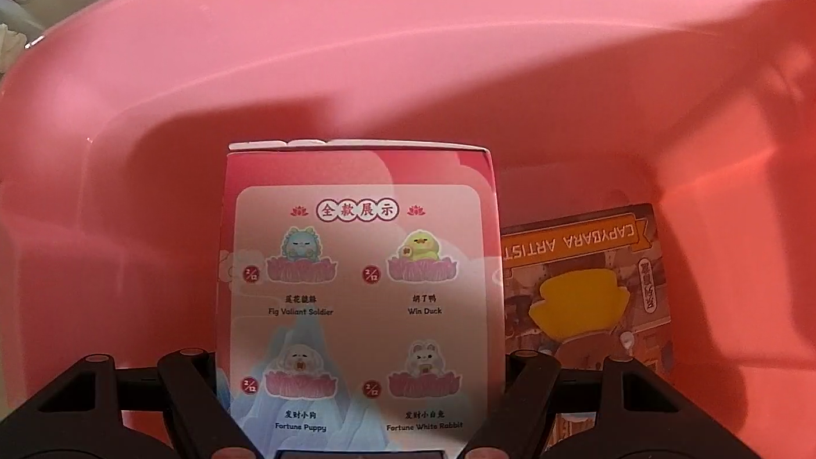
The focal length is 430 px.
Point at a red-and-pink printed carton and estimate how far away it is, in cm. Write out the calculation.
Position in the image: (362, 273)
Endpoints: (218, 301), (502, 300)
Apparent size = √((502 - 218)² + (301 - 300)²) = 284 px
Actual size ≈ 6.7 cm
Distance from the camera = focal length · actual size / apparent size = 430 · 6.7 / 284 = 10.1 cm
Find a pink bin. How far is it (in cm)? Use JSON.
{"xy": [623, 61], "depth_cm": 11.9}
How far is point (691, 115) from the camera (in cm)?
14.4
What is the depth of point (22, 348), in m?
0.08
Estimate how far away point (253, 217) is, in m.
0.10
